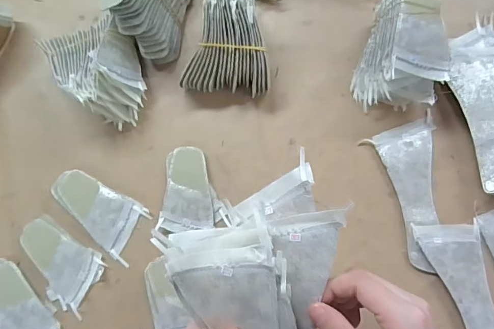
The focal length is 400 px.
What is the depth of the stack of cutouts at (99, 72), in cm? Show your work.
Opposite edges: (77, 30), (122, 130)
True span ~ 11.7 cm
Apparent span = sqrt((122 - 77)**2 + (130 - 30)**2) = 110 px
Depth = focal length * true span / apparent span = 400 * 11.7 / 110 = 42.5 cm
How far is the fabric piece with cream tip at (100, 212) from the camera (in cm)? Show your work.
Opposite edges: (61, 174), (127, 267)
True span ~ 12.4 cm
Apparent span = sqrt((127 - 61)**2 + (267 - 174)**2) = 114 px
Depth = focal length * true span / apparent span = 400 * 12.4 / 114 = 43.5 cm
